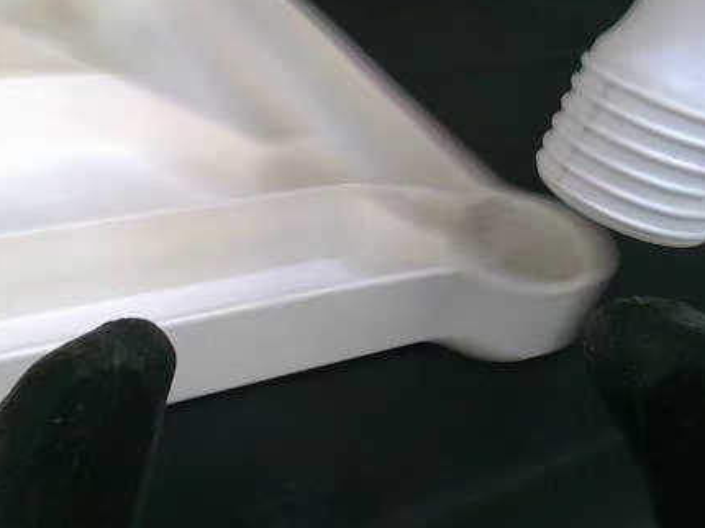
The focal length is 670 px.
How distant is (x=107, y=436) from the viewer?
2.95 inches

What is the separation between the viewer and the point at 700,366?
3.04 inches

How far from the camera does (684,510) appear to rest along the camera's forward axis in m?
0.079

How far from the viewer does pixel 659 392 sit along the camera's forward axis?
0.272 feet

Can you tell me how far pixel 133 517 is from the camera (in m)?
0.081

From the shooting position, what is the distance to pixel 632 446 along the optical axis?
0.296 ft

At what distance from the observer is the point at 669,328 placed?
0.280ft
